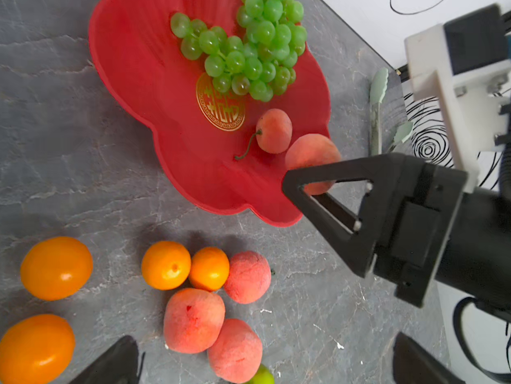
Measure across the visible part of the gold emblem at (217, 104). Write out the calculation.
Real size ≈ 5.7 cm
Edges: (196, 90), (244, 122)
Size in pixels = sqrt((244 - 196)^2 + (122 - 90)^2) = 58 px
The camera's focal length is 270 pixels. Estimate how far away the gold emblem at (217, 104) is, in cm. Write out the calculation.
Depth = focal length * real size / size in pixels = 270 * 5.7 / 58 = 26.5 cm
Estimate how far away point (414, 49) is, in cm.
15.9
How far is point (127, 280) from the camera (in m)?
0.19
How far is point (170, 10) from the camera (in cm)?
24.2
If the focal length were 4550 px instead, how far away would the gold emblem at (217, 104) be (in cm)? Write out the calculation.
Depth = focal length * real size / size in pixels = 4550 * 5.7 / 58 = 447.2 cm
